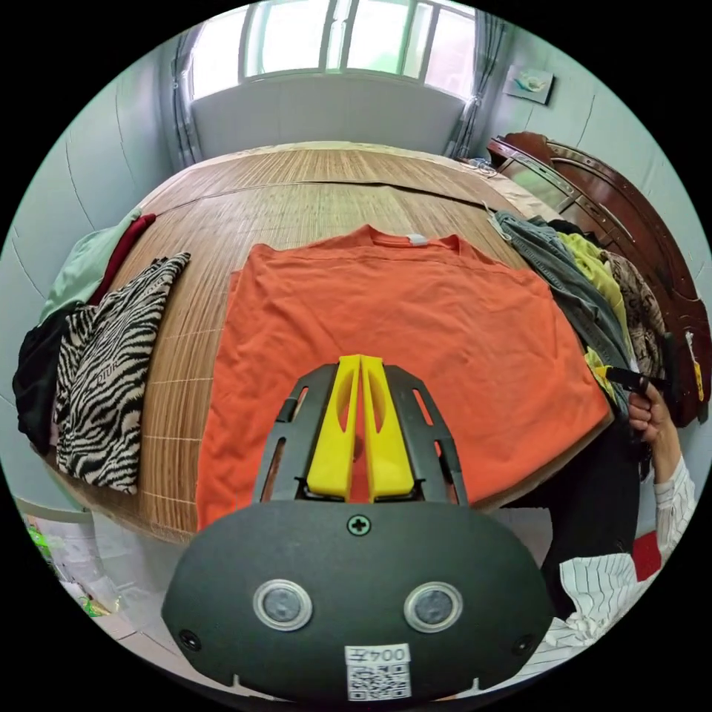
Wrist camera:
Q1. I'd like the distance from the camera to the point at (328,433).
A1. 78 millimeters.

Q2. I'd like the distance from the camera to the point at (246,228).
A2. 347 millimeters.

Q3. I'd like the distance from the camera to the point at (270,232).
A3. 342 millimeters.

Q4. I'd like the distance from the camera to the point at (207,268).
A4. 290 millimeters.

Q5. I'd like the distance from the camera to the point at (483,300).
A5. 303 millimeters.

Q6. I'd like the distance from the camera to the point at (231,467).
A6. 164 millimeters.

